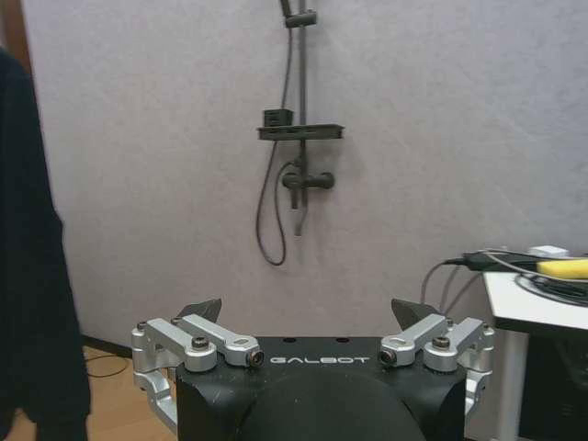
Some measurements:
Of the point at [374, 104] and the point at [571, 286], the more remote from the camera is the point at [374, 104].
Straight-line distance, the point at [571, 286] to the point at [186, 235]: 53.2 inches.
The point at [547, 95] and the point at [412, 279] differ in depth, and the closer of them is the point at [547, 95].
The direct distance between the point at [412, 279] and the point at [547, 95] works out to 26.2 inches.
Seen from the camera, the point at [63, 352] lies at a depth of 28.9 inches.
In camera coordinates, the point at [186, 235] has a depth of 62.7 inches.
